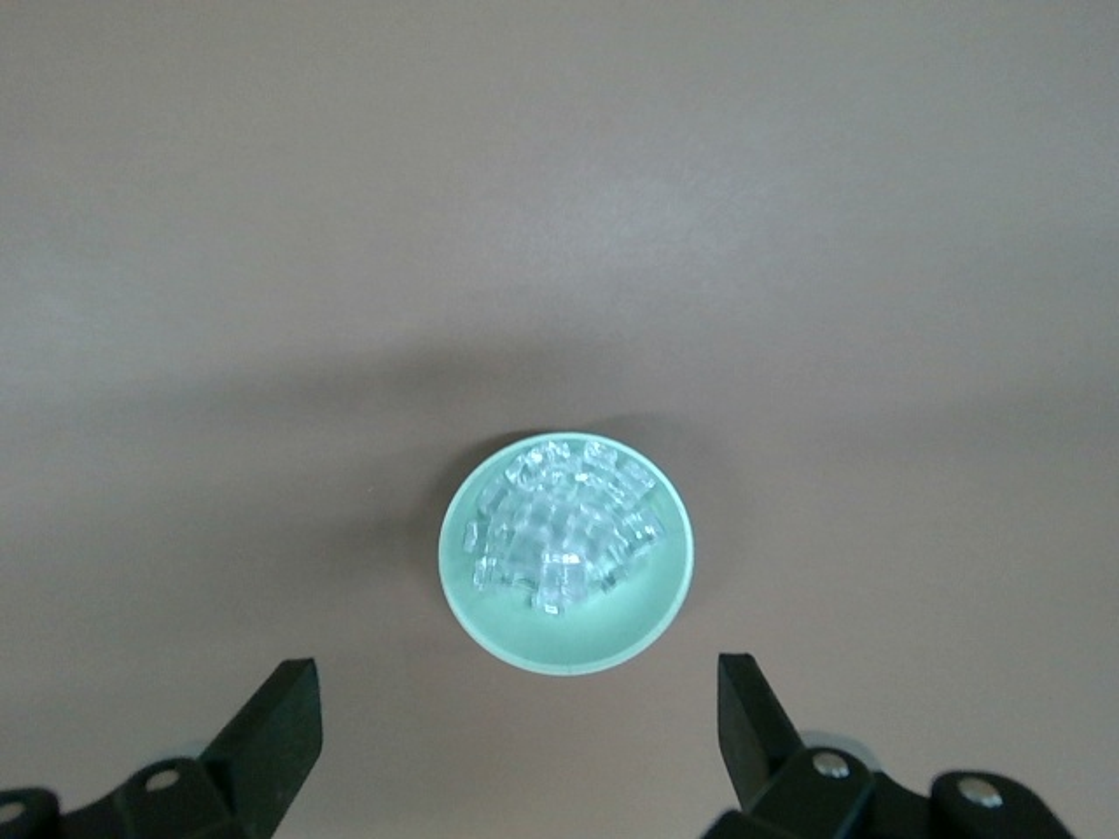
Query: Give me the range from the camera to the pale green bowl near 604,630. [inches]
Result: 15
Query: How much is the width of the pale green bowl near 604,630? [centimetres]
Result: 13
